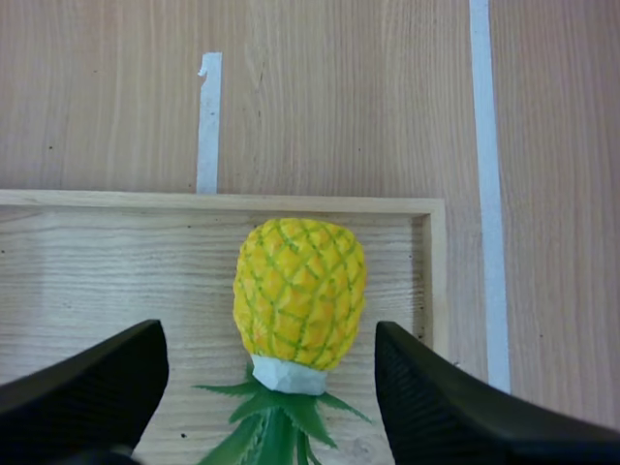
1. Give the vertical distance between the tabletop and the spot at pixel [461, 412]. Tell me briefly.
It's 14.7 cm up.
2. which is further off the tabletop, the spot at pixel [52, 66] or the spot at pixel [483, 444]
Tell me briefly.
The spot at pixel [483, 444] is higher.
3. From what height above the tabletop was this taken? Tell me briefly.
It's 21.3 cm up.
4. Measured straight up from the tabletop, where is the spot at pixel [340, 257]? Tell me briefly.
It's 6.0 cm up.
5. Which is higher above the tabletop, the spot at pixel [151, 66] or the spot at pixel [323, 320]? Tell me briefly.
It's the spot at pixel [323, 320].
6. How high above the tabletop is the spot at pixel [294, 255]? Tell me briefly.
Its height is 6.5 cm.
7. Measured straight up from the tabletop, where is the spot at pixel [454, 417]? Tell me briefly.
Its height is 14.5 cm.
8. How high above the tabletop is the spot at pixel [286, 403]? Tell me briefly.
Its height is 6.1 cm.
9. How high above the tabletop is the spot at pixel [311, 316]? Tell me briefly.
It's 6.5 cm up.
